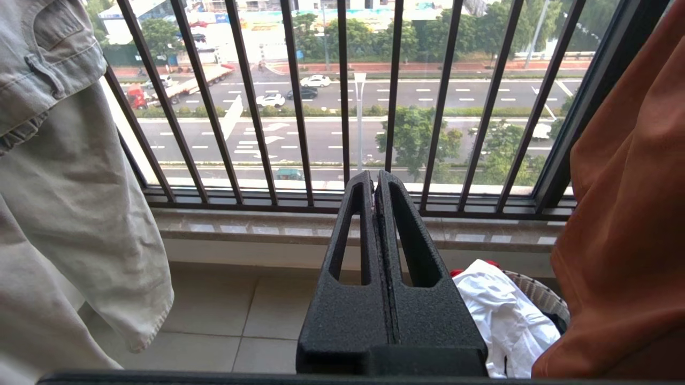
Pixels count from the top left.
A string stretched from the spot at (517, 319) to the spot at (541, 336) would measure 5 centimeters.
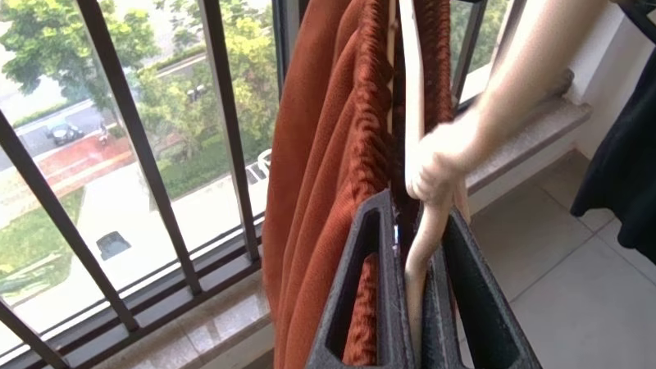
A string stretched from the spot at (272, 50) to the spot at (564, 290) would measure 93 centimeters.
